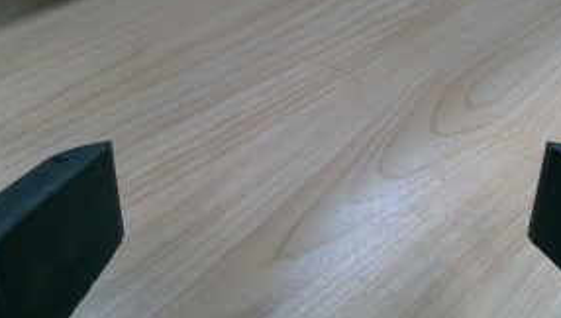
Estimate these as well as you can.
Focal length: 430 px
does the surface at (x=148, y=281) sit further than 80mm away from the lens Yes.
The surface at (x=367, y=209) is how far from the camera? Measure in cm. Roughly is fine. The depth is 10cm.
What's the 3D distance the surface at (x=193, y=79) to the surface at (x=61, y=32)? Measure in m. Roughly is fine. My estimate is 0.06m.
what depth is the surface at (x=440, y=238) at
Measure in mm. 98mm or so.
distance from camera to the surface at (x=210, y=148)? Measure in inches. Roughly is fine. About 5in from the camera.
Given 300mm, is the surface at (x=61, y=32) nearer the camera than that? Yes.
